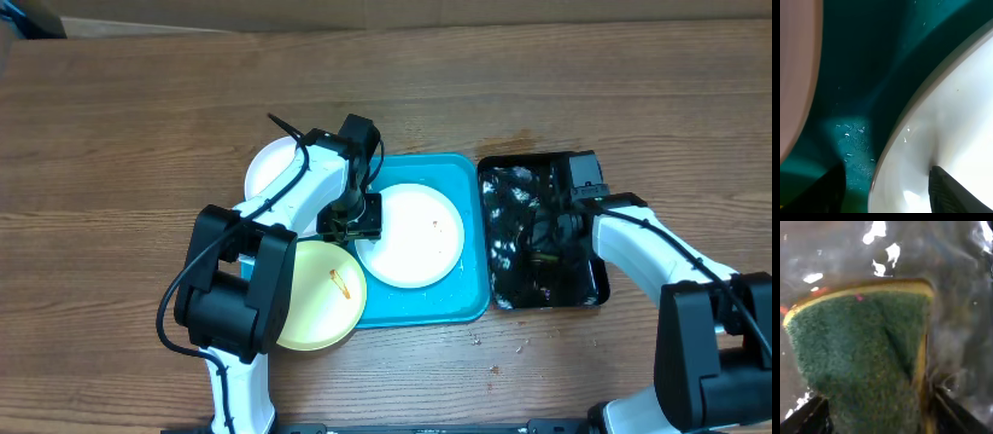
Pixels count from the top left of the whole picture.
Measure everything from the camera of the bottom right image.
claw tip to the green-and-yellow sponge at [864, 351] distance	0.031 m
